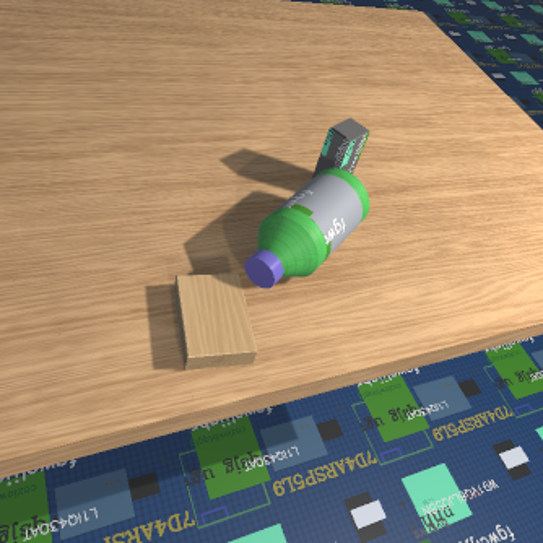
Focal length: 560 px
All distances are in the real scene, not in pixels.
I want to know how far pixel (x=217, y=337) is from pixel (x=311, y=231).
About 11.6 centimetres
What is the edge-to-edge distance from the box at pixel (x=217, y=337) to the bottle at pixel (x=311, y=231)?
About 0.6 centimetres
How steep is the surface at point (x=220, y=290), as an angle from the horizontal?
About 0°
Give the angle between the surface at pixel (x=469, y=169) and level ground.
About 0°
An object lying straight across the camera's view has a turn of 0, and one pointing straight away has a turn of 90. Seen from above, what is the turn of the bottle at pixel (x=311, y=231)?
About 55°
